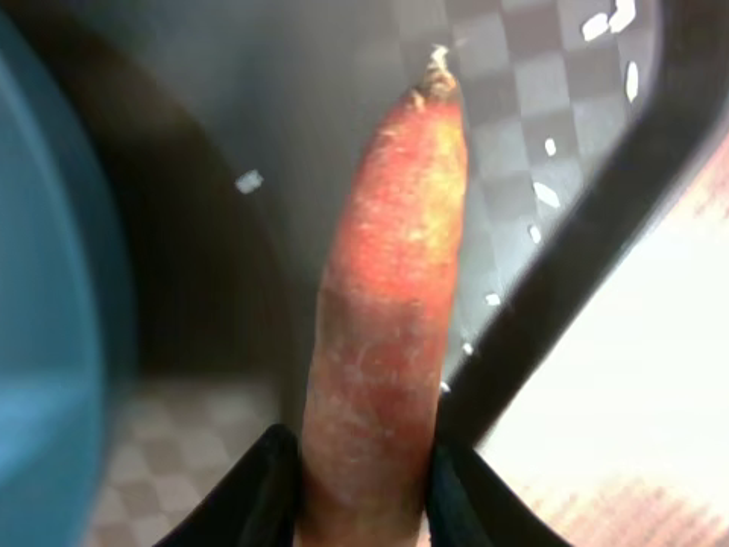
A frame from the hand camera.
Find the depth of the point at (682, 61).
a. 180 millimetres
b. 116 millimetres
b.
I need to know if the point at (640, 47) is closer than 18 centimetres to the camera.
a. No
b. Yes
b.
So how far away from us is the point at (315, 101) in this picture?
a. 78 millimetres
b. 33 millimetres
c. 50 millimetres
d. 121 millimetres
d.
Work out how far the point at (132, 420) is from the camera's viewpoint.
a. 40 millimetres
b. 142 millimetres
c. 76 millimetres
b.
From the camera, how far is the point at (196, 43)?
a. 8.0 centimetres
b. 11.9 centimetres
b.
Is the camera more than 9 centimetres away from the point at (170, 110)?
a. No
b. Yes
b.
